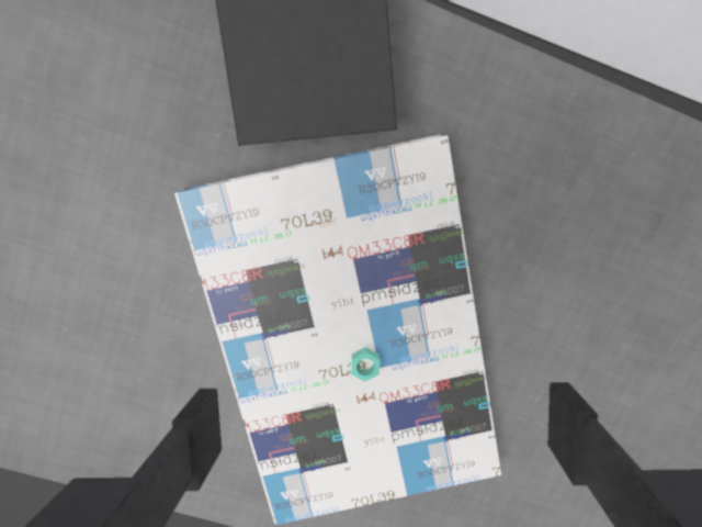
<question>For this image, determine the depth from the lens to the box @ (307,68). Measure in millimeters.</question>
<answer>202mm</answer>
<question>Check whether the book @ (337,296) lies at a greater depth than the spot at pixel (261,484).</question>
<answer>No</answer>
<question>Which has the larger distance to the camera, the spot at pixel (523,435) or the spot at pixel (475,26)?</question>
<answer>The spot at pixel (523,435)</answer>
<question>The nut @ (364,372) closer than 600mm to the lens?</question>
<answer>Yes</answer>
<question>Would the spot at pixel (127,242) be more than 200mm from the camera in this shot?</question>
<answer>Yes</answer>
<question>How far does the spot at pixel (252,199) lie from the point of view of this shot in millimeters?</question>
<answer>228mm</answer>
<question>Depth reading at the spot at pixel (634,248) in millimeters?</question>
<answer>256mm</answer>
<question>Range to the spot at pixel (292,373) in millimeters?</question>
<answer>249mm</answer>
